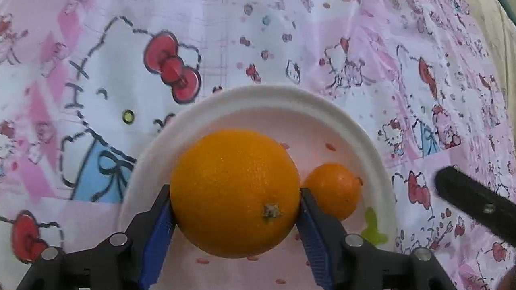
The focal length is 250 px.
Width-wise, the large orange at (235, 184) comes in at 6 centimetres.
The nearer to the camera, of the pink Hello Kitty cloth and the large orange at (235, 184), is the large orange.
